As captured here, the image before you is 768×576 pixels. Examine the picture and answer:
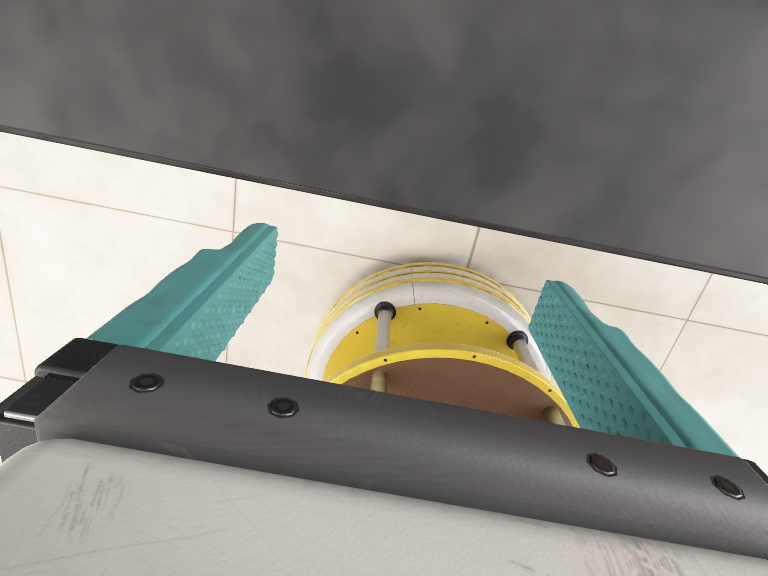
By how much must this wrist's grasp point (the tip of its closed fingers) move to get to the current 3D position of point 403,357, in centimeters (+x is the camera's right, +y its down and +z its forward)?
(2.2, 11.8, 54.7)

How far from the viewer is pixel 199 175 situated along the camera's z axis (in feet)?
3.495

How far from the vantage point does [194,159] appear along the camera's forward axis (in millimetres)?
211

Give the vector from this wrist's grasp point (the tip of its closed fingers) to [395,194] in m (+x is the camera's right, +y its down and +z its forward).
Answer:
(-0.004, -0.041, 0.029)

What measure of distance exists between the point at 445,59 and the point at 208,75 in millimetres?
104

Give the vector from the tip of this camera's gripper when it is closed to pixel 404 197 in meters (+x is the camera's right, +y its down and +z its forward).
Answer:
(0.000, -0.040, 0.029)

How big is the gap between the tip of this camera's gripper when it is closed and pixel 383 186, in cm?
5.4

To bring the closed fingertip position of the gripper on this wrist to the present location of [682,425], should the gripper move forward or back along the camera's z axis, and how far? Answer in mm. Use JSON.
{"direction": "back", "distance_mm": 83}

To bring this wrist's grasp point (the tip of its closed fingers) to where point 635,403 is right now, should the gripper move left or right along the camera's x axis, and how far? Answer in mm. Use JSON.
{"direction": "right", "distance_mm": 53}

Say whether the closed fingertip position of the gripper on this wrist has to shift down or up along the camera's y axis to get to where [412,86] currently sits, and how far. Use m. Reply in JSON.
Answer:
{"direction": "up", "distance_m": 0.085}

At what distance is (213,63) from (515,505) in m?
0.207

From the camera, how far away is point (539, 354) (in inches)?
39.45

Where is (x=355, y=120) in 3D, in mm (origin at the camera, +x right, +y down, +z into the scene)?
(-13, -76, 201)

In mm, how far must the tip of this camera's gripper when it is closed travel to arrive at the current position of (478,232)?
945

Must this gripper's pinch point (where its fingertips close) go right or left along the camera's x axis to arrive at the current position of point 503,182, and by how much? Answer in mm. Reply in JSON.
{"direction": "right", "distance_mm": 47}

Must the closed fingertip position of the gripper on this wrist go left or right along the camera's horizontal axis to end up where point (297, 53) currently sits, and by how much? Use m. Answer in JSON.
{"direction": "left", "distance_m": 0.047}

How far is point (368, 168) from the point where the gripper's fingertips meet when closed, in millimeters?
60

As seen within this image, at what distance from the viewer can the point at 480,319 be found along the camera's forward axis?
3.173ft

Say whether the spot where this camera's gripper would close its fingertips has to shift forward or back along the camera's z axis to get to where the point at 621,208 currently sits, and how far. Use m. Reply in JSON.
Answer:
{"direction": "forward", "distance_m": 0.027}

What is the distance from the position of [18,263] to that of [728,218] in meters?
1.493
